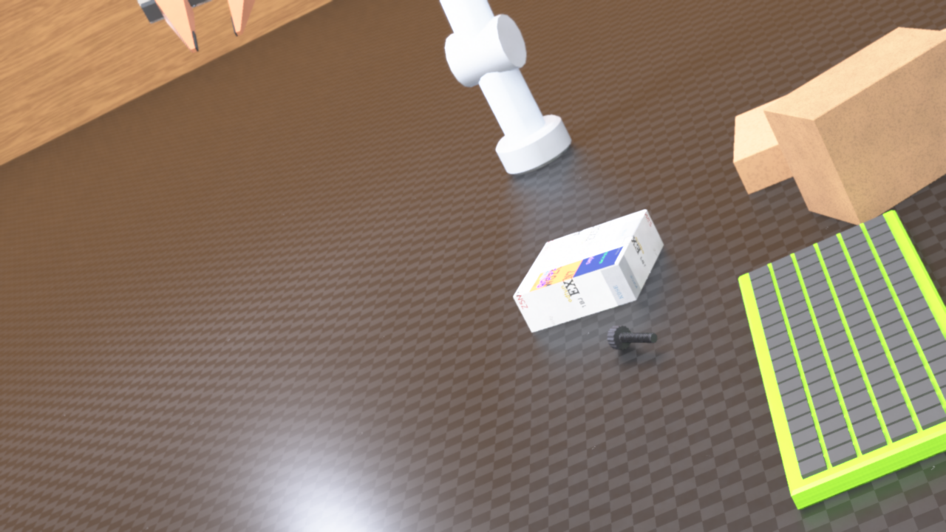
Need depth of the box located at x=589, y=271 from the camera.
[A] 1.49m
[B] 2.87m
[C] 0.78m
A
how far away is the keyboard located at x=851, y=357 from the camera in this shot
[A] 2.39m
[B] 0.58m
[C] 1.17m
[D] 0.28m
C
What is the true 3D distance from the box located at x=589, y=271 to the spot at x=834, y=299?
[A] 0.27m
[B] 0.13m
A
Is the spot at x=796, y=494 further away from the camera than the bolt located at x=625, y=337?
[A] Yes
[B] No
B
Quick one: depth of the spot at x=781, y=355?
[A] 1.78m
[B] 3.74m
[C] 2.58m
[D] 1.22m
D
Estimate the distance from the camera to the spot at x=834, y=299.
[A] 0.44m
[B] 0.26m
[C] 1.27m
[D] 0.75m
C
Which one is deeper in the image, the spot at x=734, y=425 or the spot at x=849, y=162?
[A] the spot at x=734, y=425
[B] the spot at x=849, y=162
B
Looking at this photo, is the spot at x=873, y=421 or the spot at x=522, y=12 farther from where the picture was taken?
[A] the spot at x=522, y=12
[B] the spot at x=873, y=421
A
